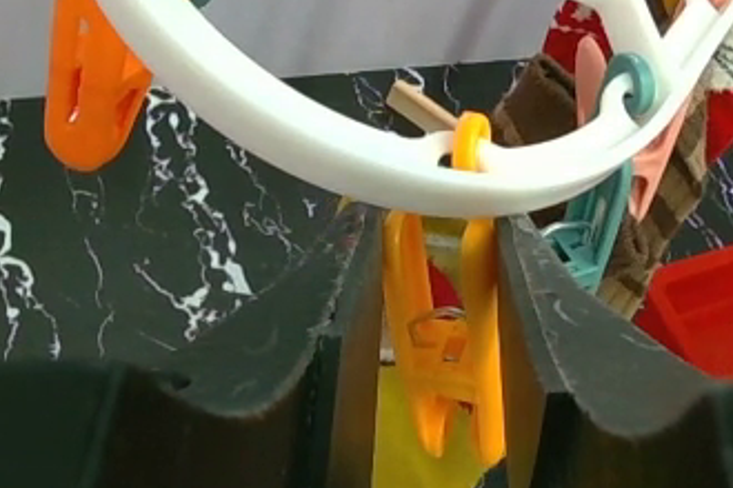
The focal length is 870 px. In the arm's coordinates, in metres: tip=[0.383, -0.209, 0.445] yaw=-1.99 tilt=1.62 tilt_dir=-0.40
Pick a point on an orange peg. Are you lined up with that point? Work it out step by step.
Orange peg: at (449, 347)
Going straight down, the gripper lands at: (445, 233)
Error right in the picture ≈ 0.010 m
Error up in the picture ≈ -0.005 m
Picture right, in the arm's axes = (cos(yaw), sin(yaw)) = (cos(-1.99), sin(-1.99)) = (-0.407, -0.913)
Picture up, in the arm's axes = (-sin(yaw), cos(yaw)) = (0.913, -0.407)
Move = error right × picture right + error up × picture up = 0.010 × (-0.407, -0.913) + (-0.005) × (0.913, -0.407) = (-0.009, -0.007) m
Goal = tip + move = (0.383, -0.209) + (-0.009, -0.007) = (0.374, -0.216) m
Distance to move = √((-0.009)² + (-0.007)²) = 0.011 m
Lined up (within 0.02 m)? 0.011 < 0.02, so yes
